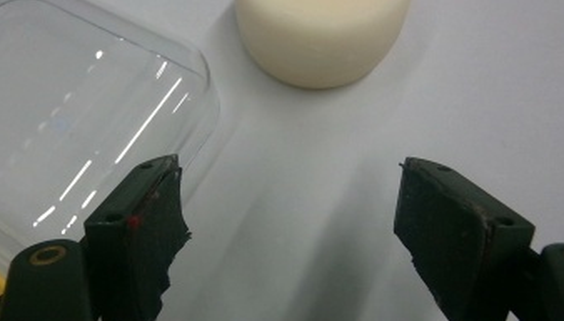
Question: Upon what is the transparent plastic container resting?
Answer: The transparent plastic container is resting on a plain, pale surface.

Question: Can you tell if the surface at x=376, y=276 is closer to the camera than the surface at x=69, y=102? (Y/N)
Answer: Y

Question: Camera-wise, the spot at pixel x=324, y=20 or the spot at pixel x=44, y=112, which is closer?
Answer: It's the spot at pixel x=324, y=20.

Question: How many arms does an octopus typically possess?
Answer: An octopus typically possesses eight arms.

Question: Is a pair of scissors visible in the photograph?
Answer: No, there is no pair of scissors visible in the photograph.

Question: From the camera, how far is the surface at x=561, y=87?
Answer: It's 15.2cm away.

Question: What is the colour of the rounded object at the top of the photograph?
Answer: The rounded object is cream in colour.

